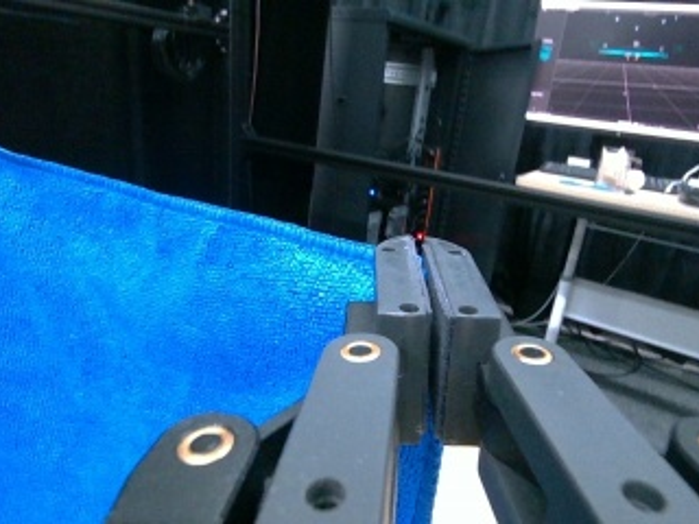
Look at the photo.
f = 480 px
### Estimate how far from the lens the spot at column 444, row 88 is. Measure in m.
1.98 m

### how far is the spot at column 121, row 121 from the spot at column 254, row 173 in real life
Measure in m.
0.44 m

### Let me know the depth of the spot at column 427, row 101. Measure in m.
2.06 m

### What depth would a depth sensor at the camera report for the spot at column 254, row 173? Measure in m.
1.63 m

